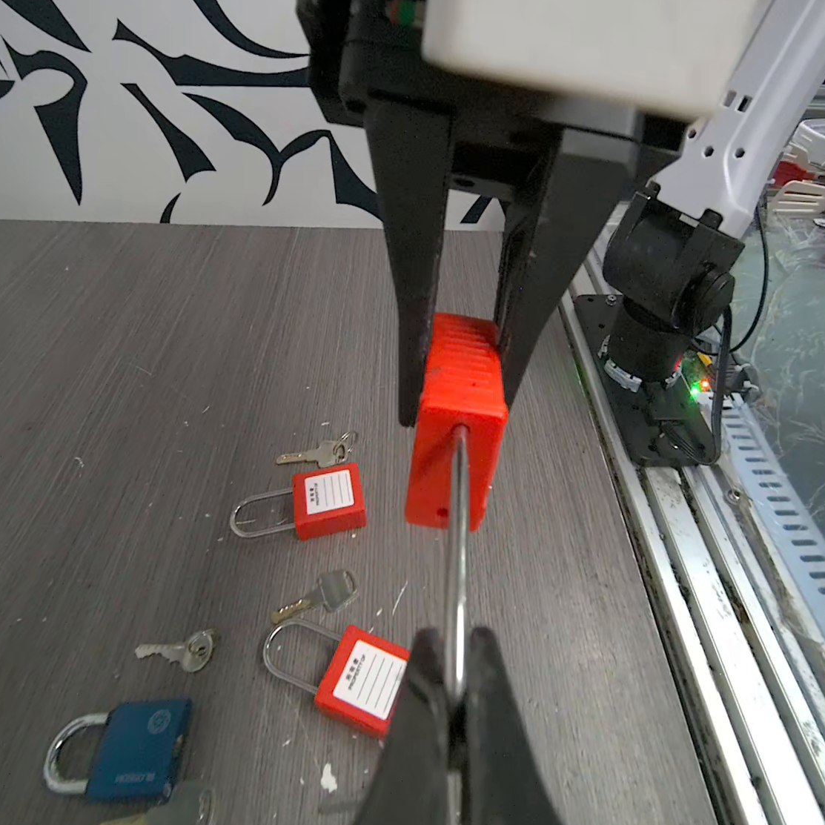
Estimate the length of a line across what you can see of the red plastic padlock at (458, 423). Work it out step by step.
Actual span ≈ 2.0 cm
Opposite edges: (418, 417), (504, 431)
Span in pixels = √((504 − 418)² + (431 − 417)²) = 87 px
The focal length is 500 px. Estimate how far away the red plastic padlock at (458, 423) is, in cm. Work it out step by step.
Depth = focal length × actual span / span in pixels = 500 × 2.0 / 87 = 11.5 cm
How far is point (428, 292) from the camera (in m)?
0.127
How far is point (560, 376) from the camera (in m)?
0.456
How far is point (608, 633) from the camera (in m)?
0.304
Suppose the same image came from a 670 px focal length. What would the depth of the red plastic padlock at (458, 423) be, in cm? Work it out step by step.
Depth = focal length × actual span / span in pixels = 670 × 2.0 / 87 = 15.4 cm
